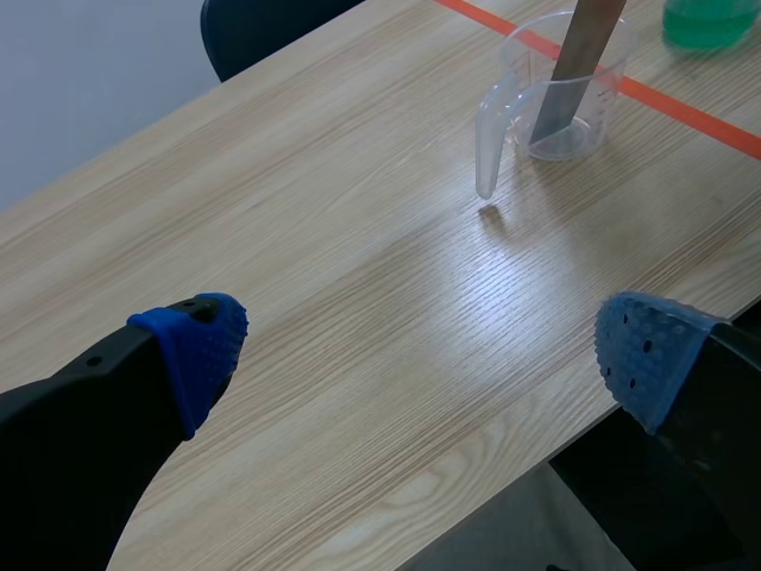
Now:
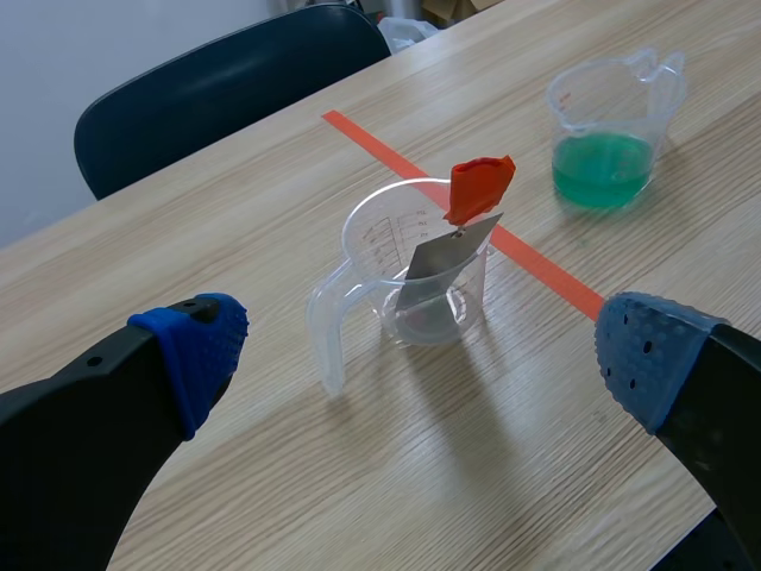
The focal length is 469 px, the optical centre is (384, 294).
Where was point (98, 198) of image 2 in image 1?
[221, 80]
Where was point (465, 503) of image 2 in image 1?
[606, 264]
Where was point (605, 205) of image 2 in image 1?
[715, 43]
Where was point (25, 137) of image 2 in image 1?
[130, 39]
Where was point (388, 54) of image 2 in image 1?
out of view
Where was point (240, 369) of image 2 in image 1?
[396, 192]
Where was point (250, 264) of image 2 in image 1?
[384, 117]
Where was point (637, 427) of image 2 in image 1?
[749, 206]
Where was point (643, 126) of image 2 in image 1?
out of view
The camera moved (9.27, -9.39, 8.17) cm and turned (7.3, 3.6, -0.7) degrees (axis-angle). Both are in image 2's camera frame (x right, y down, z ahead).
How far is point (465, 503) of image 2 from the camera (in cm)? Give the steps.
Match in image 1: (606, 264)
Lens distortion: small
Corrected for the turn = (606, 264) rotated by (-7.3, -3.6, 0.7) degrees = (571, 326)
Shift in y = 326 - 503 = -177 px
Pixels from centre = 326 - 294 = 32 px
Depth = (focal length × move down - pixels from centre × move ahead) / shift = (469 × (-9.39) - 32 × 8.17) / (-177) = (-4403.91 - 261.44) / (-177) = -4665.35 / (-177) = 26.4 cm
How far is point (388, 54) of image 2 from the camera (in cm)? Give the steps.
Match in image 1: out of view, so can't triangulate
Estimated depth ≈ 65.5 cm
